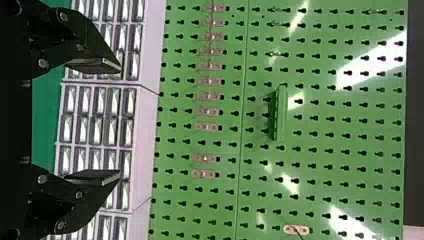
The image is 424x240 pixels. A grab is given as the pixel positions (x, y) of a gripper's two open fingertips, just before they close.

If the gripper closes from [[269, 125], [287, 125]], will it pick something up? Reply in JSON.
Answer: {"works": true}

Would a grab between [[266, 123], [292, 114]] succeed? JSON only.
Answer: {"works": true}

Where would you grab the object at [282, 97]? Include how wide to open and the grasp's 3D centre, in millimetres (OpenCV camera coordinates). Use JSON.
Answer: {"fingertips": [[271, 115], [288, 116]], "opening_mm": 49, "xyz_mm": [196, -17, 636]}

